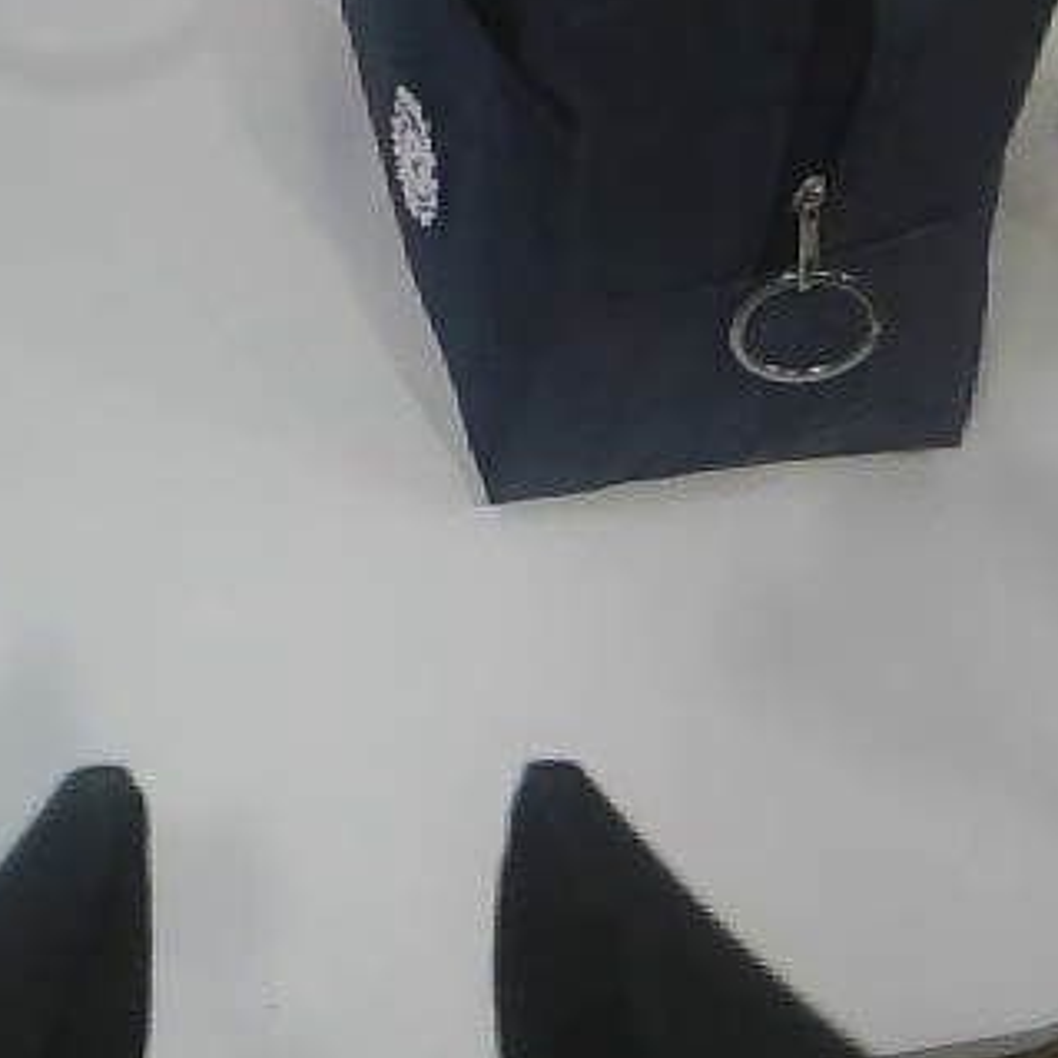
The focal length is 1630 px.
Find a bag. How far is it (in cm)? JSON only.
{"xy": [688, 8], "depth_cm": 32.2}
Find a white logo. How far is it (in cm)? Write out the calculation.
Location: (412, 150)
Opposite edges: (406, 86), (422, 228)
Size in the image = √((422 - 406)² + (228 - 86)²) = 143 px
Actual size ≈ 3.7 cm
Distance = focal length · actual size / size in the image = 1630 · 3.7 / 143 = 42.2 cm
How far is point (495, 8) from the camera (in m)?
0.350
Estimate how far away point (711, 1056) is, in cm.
8.0
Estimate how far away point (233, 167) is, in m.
0.517
